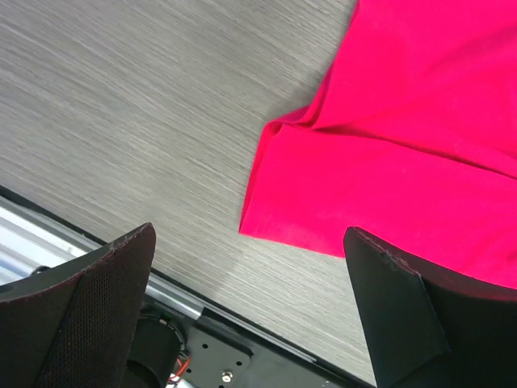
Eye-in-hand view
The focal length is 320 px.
With 200 millimetres more along my pointing direction, would I still be short of the red-pink cloth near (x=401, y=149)?
No
Compute the lateral displacement of the red-pink cloth from the center of the fingertips.
Right: 118 millimetres
